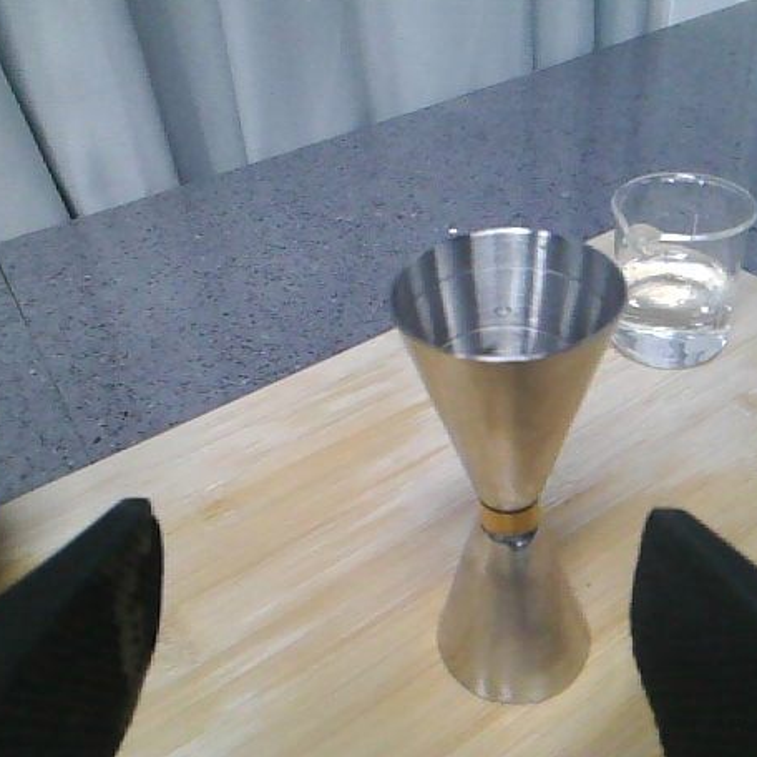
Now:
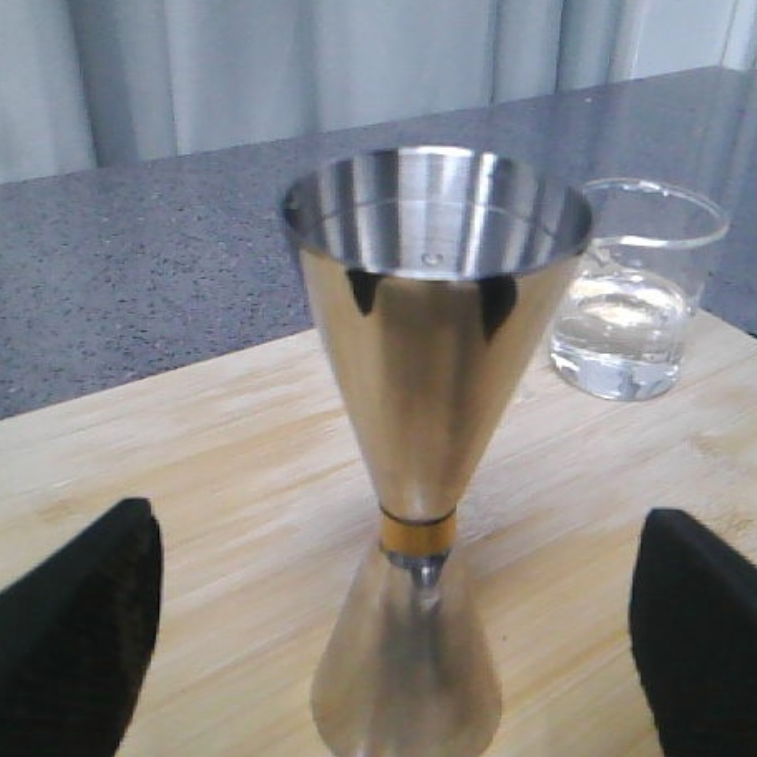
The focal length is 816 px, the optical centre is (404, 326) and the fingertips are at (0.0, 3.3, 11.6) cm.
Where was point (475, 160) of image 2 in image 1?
[532, 236]
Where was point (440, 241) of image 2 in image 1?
[509, 297]
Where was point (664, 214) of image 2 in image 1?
[702, 199]
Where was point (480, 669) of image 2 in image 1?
[569, 612]
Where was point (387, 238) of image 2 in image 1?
[466, 299]
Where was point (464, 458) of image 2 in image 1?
[541, 463]
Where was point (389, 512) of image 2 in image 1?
[487, 505]
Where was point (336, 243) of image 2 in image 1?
[426, 315]
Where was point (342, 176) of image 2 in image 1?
[427, 263]
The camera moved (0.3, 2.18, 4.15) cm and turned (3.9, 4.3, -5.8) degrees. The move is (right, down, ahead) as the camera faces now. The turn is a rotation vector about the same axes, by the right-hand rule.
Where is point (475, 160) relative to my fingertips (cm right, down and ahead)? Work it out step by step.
In image 1: (532, 236)
Lens distortion: small
With the camera's turn undone = (532, 236) rotated by (-3.9, -4.3, 5.8) degrees = (475, 302)
Disparity in y = 302 - 160 = 142 px
Pixels from centre = 302 - 326 = -24 px
Depth = (focal length * move down - pixels from centre * move ahead) / disparity = (816 * 2.18 - (-24) * 4.15) / 142 = (1778.88 - (-99.6)) / 142 = 1878.48 / 142 = 13.2 cm
Right of the camera = (x - centre x) * depth / focal length = (475 - 404) * 13.2 / 816 = 1.1 cm
Down from the camera = (y - centre y) * depth / focal length = (160 - 326) * 13.2 / 816 = -2.7 cm
Offset = (right, down, depth) - fingertips = (1.1, -2.7, 13.2) - (0.0, 3.3, 11.6) = (1.1, -6.0, 1.6) cm
Between the fingers? no
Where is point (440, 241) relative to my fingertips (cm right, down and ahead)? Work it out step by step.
In image 1: (509, 297)
Lens distortion: small
With the camera's turn undone = (509, 297) rotated by (-3.9, -4.3, 5.8) degrees = (447, 360)
Disparity in y = 360 - 241 = 119 px
Pixels from centre = 360 - 326 = 34 px
Depth = (focal length * move down - pixels from centre * move ahead) / disparity = (816 * 2.18 - 34 * 4.15) / 119 = (1778.88 - 141.1) / 119 = 1637.78 / 119 = 13.8 cm
Right of the camera = (x - centre x) * depth / focal length = (440 - 404) * 13.8 / 816 = 0.6 cm
Down from the camera = (y - centre y) * depth / focal length = (241 - 326) * 13.8 / 816 = -1.4 cm
Offset = (right, down, depth) - fingertips = (0.6, -1.4, 13.8) - (0.0, 3.3, 11.6) = (0.6, -4.7, 2.2) cm
Between the fingers? no
